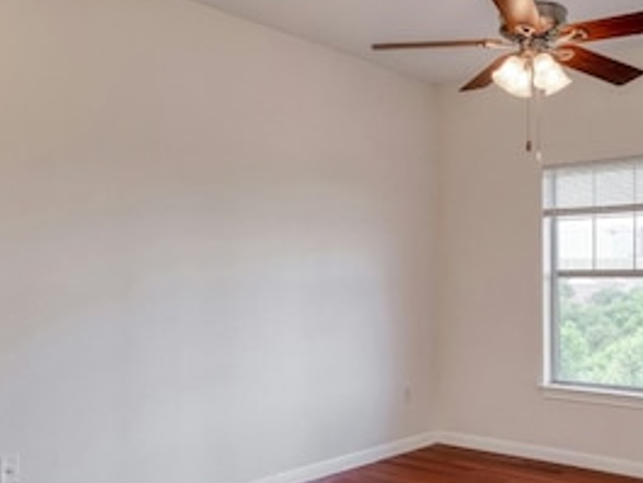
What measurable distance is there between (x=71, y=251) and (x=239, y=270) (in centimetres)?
98

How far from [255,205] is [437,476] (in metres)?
2.07

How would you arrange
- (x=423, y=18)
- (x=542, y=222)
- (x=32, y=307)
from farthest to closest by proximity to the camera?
(x=542, y=222) → (x=423, y=18) → (x=32, y=307)

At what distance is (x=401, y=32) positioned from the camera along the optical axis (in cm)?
453

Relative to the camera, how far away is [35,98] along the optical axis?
3.62 metres

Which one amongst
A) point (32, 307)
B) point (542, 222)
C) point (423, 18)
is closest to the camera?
point (32, 307)

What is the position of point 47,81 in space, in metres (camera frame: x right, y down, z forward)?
(-1.24, -0.73, 3.66)

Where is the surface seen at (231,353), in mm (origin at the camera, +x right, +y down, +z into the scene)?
(-497, 650, 4308)

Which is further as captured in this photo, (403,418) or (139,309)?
(403,418)

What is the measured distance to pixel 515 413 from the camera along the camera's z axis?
5.13 metres

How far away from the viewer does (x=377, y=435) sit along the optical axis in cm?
515

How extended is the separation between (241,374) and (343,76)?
209 centimetres

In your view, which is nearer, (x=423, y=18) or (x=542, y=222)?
(x=423, y=18)

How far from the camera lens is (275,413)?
451cm

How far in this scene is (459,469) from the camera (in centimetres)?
478

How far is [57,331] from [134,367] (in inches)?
17.4

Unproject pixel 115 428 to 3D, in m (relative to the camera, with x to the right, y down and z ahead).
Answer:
(-1.01, 0.94, 3.79)

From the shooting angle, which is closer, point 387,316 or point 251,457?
point 251,457

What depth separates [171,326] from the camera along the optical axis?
13.2 feet

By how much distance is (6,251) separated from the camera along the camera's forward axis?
3.49 meters

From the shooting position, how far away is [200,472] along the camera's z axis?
412 centimetres

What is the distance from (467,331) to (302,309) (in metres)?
1.46

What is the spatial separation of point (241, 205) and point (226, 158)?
273 millimetres
